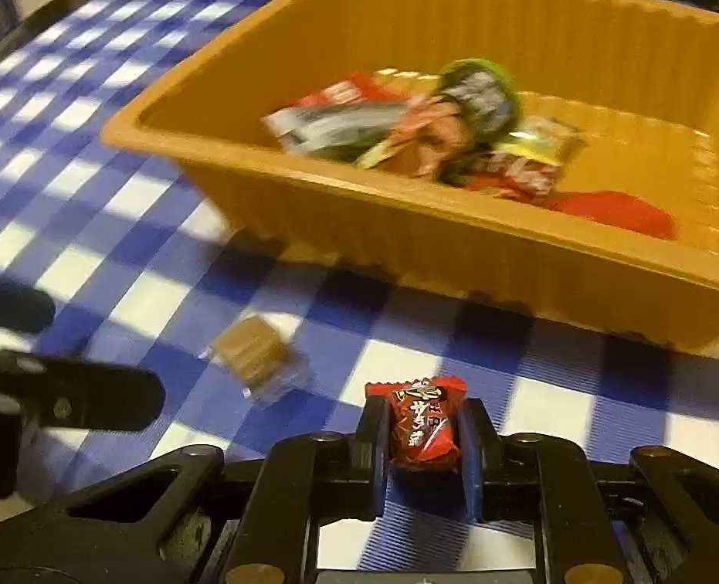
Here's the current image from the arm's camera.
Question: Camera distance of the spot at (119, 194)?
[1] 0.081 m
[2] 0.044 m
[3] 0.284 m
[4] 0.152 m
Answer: [3]

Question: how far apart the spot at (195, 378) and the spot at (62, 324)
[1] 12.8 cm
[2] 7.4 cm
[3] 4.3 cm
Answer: [2]

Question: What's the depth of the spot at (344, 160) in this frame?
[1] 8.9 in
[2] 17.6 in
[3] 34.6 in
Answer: [1]

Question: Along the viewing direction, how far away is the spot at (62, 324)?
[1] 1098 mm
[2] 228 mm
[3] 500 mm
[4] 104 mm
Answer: [2]

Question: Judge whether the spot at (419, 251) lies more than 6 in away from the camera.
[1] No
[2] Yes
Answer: [2]

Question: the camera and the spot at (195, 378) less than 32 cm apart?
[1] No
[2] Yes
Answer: [2]

